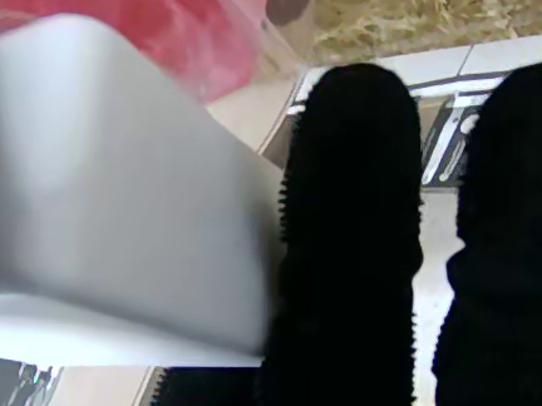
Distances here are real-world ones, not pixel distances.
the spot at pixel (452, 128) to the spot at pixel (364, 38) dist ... 12.3 cm
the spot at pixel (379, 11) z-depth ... 61.3 cm
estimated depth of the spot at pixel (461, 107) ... 62.2 cm
